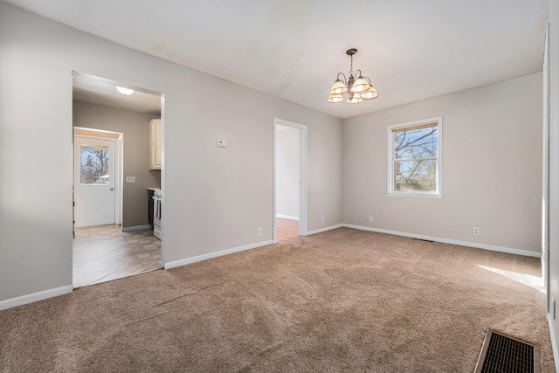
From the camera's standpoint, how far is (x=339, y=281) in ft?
8.59

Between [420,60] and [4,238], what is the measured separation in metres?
4.70

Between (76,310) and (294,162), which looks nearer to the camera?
(76,310)

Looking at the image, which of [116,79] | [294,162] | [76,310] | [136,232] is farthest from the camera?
[294,162]

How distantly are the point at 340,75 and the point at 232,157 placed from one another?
1965mm

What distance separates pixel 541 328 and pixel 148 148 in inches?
254

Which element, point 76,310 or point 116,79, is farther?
point 116,79

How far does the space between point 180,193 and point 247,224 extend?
1203mm

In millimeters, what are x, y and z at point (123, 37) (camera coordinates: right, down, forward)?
(-1647, -1578, 2514)

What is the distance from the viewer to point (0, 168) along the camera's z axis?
80.2 inches

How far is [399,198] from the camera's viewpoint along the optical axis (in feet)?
15.7

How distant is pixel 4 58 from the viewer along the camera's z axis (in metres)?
2.04

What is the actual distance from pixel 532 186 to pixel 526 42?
1999 millimetres

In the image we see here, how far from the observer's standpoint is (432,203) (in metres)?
4.36

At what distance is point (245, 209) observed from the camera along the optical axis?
3828 millimetres

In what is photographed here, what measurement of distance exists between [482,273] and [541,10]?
8.88ft

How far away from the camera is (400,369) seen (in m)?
1.39

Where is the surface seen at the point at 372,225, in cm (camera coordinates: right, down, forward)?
(204, 86, 521)

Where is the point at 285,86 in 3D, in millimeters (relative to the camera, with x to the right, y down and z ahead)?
(90, -1596, 3781)

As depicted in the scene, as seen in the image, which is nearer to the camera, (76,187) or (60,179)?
(60,179)

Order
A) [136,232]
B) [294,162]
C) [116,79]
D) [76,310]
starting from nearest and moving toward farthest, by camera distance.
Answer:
[76,310] < [116,79] < [136,232] < [294,162]

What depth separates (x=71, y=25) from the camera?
2342 millimetres

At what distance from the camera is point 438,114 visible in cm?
427
